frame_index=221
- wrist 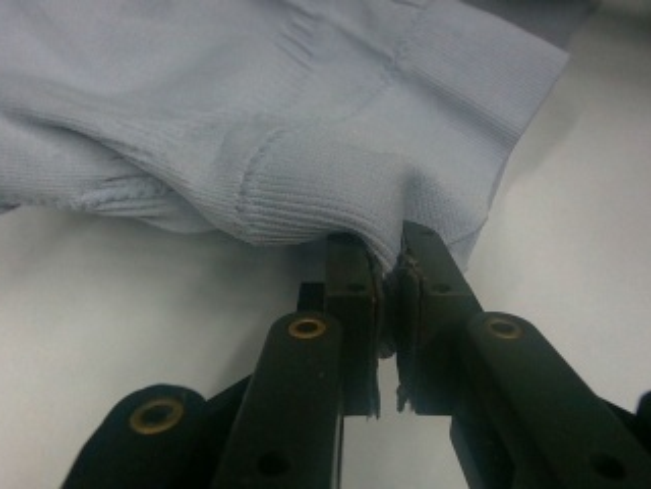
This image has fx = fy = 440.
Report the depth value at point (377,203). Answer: 9.8 centimetres.
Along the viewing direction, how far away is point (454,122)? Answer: 15.1 centimetres.
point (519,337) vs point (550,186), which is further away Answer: Point (550,186).
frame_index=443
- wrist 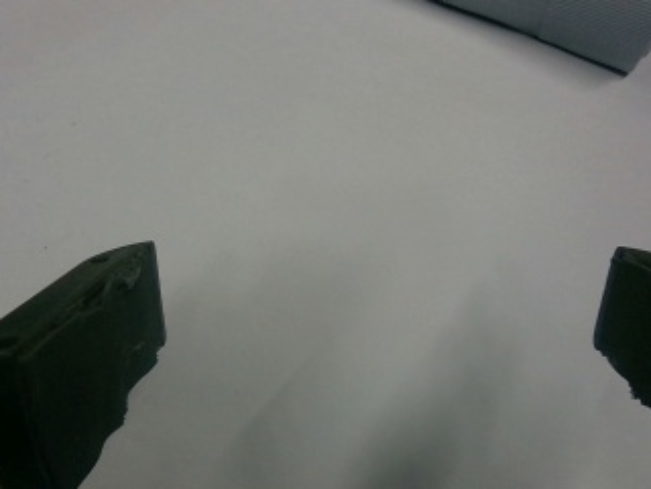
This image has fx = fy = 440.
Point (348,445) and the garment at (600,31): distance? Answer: 24.3 centimetres.
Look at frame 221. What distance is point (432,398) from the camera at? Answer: 8.0 centimetres.
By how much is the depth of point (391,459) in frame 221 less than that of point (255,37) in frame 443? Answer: 10.1 centimetres.
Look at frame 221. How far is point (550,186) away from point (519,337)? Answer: 12.9 centimetres.
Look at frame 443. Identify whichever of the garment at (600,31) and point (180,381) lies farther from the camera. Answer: The garment at (600,31).
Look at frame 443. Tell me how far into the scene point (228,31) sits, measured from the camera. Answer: 24.0 centimetres.
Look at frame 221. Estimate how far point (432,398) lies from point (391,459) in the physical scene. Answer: 6.7 centimetres.
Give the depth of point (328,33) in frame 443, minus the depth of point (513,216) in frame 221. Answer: 7.2 centimetres.
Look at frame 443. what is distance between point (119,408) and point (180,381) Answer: 5.7 centimetres.
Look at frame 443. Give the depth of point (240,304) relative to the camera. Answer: 14.5 centimetres.
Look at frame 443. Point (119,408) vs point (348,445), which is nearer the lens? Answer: Point (119,408).
